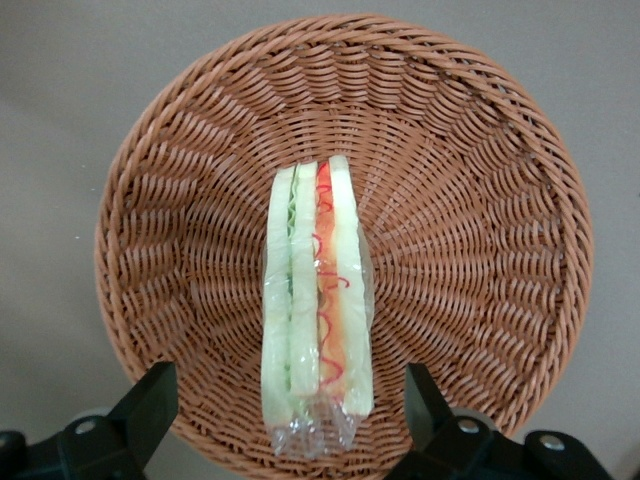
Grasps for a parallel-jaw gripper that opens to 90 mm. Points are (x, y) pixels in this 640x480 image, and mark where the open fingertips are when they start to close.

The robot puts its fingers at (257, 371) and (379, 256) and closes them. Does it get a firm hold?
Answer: No

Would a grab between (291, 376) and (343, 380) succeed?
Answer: No

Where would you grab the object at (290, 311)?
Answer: [[233, 329], [403, 301]]

